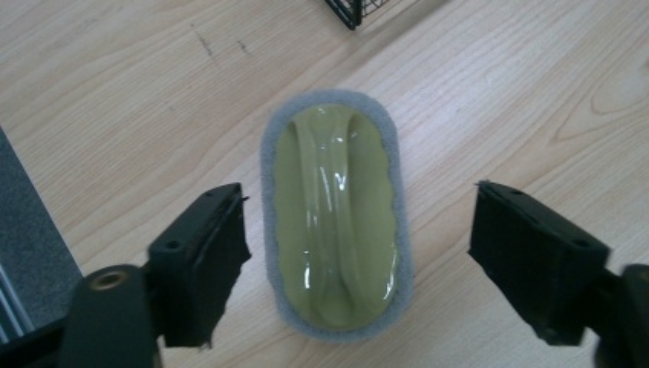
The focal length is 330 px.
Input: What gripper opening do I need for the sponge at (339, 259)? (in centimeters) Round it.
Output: 8
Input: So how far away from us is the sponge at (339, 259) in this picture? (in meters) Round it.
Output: 0.16
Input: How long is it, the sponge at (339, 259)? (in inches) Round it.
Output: 6
